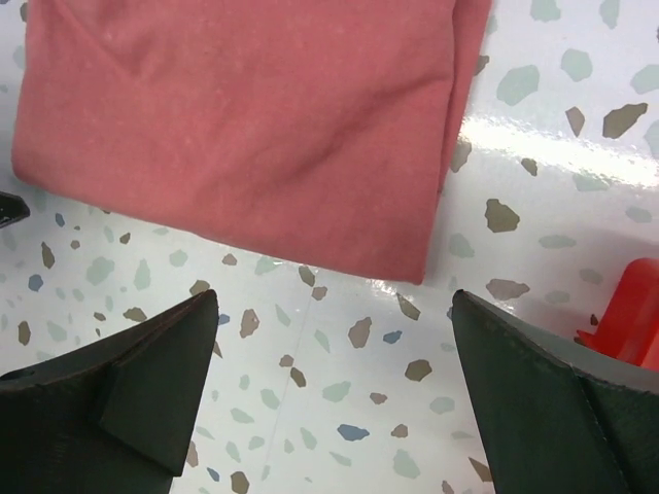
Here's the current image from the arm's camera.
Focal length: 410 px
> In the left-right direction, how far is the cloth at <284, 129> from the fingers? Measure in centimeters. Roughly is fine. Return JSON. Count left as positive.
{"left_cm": 3}
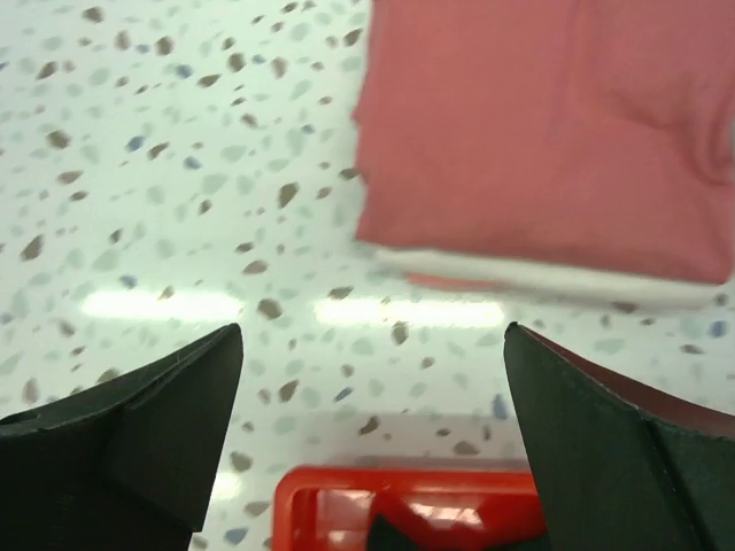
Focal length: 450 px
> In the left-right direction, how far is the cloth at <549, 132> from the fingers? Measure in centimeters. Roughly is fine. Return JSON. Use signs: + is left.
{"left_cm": -13}
